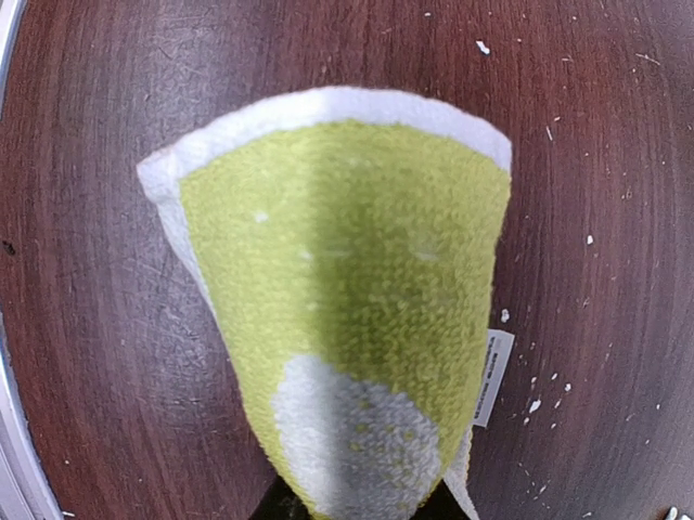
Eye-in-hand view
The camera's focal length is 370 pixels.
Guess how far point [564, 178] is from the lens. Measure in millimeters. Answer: 103
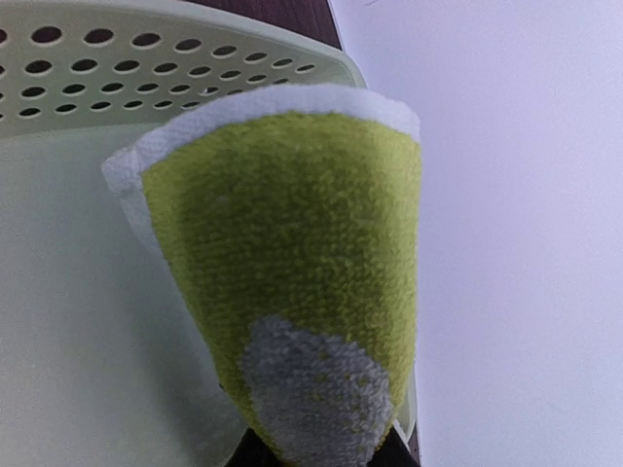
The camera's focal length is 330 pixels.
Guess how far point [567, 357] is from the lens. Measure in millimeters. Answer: 271
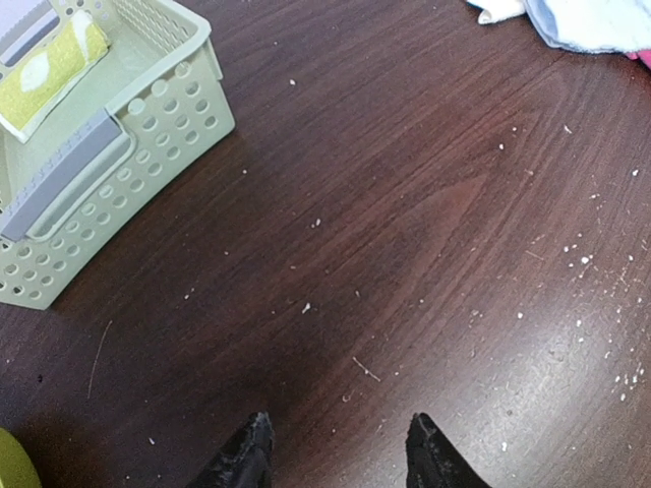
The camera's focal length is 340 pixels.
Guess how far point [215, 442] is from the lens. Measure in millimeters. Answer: 157
